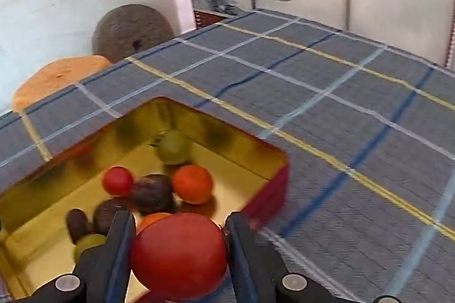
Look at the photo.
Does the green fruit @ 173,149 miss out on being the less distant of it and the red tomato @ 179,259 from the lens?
yes
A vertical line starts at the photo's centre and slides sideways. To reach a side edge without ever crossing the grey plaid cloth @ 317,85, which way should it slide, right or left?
left
